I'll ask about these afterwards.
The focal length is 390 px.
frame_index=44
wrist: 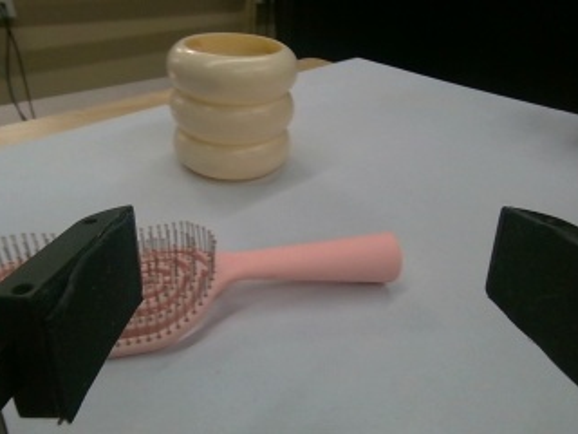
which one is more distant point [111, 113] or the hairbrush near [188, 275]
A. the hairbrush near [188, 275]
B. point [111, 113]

B.

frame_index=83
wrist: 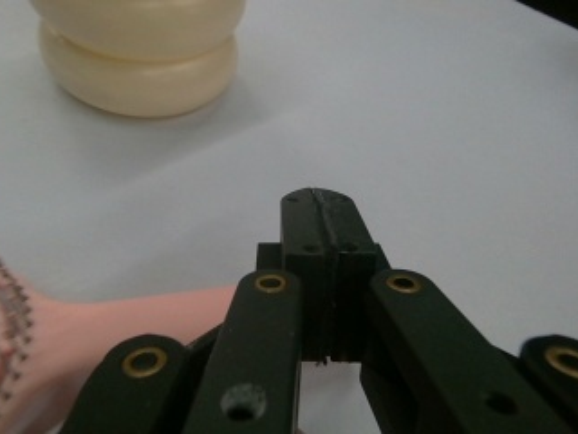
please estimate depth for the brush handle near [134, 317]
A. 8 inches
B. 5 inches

B.

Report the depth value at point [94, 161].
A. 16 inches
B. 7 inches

B.

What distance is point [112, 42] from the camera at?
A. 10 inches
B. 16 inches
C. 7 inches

C.

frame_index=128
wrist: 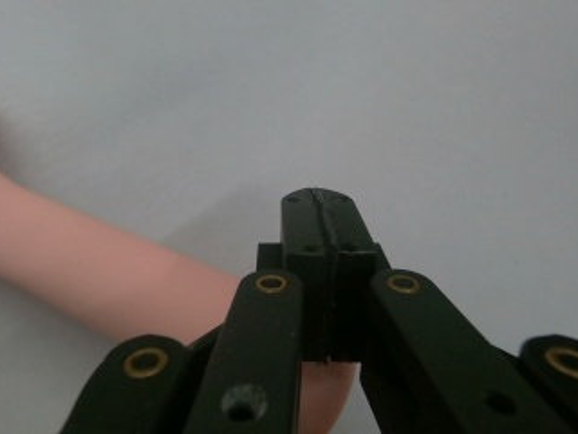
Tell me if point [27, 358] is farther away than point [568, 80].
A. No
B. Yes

A.

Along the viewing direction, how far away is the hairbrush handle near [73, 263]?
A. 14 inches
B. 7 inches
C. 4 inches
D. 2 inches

C.

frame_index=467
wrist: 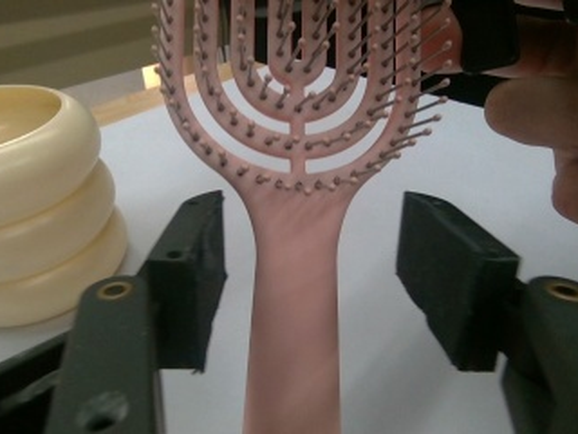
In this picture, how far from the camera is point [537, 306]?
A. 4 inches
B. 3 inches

B.

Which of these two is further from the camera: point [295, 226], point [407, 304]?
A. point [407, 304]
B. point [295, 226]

A.

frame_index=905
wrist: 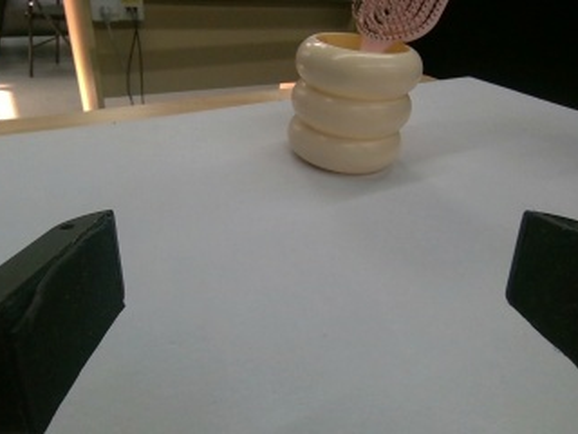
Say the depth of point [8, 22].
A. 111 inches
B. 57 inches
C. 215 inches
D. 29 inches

A.

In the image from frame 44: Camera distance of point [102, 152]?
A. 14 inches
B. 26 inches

A.

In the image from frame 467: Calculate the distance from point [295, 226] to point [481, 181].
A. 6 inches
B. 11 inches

B.

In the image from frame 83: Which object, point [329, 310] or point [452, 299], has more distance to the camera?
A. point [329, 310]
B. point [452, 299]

B.

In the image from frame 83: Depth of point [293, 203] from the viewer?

4 inches

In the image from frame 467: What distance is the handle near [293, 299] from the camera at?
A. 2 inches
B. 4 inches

B.

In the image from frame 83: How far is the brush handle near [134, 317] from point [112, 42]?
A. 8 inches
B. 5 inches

B.

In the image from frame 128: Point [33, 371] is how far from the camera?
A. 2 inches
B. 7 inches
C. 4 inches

C.

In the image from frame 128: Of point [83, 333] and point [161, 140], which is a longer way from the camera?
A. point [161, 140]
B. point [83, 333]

A.

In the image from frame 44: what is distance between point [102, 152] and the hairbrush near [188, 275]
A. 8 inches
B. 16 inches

A.

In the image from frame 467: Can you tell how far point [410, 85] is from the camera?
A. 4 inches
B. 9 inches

A.

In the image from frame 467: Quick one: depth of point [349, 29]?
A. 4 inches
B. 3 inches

A.

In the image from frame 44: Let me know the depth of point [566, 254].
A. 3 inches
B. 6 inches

A.

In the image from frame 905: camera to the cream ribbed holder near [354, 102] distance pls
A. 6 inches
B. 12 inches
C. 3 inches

B.

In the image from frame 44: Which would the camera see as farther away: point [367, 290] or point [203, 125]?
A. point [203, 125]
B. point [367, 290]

A.

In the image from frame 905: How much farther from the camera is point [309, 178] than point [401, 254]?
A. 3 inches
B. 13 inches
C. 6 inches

A.

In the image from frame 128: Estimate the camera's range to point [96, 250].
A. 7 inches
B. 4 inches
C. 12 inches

B.

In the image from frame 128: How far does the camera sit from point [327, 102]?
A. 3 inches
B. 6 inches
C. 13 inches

B.

